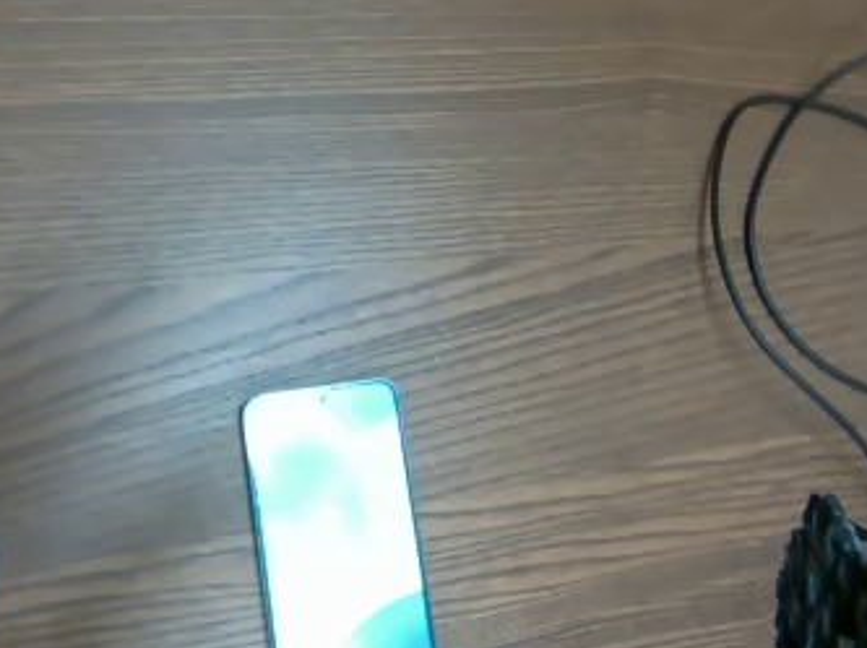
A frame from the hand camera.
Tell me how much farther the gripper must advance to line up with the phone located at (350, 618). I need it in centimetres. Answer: The axial distance from the jaws to the phone located at (350, 618) is 20.5 cm.
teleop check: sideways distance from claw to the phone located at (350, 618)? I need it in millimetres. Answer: The TCP must translate sideways to align with the phone located at (350, 618), by 20 mm left.
